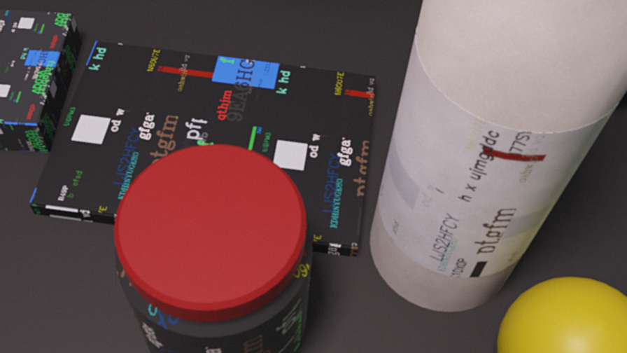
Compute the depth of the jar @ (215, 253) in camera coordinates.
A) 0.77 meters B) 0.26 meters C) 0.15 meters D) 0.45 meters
B
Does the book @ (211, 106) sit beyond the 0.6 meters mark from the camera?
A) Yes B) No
B
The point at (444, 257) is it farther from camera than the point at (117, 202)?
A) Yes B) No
B
